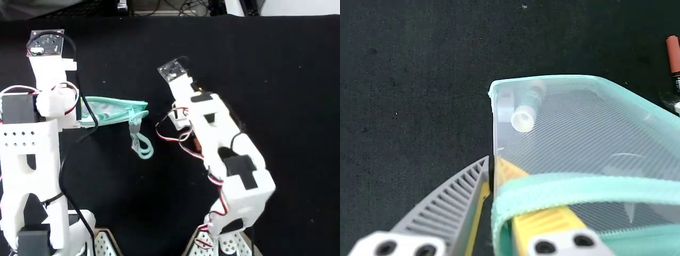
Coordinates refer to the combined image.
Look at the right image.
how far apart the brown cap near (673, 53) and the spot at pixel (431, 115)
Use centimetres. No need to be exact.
28 centimetres

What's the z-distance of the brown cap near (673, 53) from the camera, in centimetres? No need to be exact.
27 centimetres

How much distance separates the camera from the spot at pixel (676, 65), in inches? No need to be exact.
11 inches

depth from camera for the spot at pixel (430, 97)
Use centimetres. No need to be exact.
28 centimetres

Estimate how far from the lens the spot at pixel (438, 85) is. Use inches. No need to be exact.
11 inches

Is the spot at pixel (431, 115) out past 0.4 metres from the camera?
no

